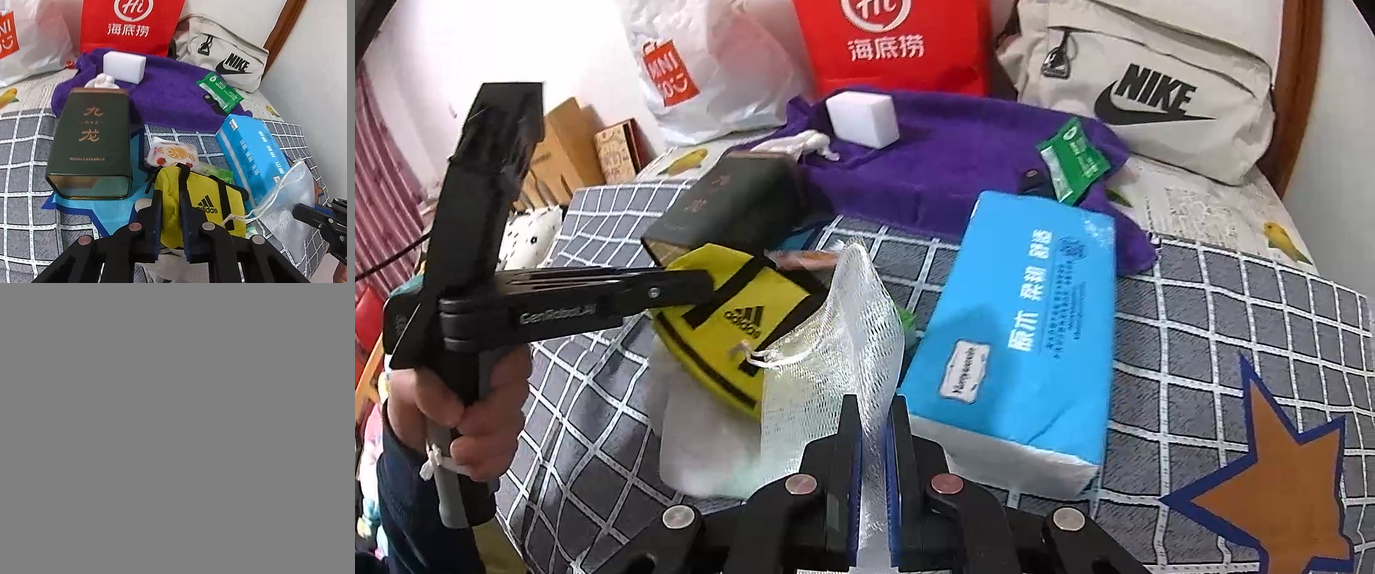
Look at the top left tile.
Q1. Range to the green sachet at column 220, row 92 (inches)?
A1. 14.3

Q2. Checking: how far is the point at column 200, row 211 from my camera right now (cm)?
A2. 9.0

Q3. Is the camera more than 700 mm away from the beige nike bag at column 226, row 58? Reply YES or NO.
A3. NO.

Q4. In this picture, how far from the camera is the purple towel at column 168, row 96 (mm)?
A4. 315

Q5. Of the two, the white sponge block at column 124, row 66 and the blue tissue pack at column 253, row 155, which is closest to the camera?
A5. blue tissue pack

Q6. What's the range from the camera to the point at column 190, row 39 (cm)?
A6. 38.4

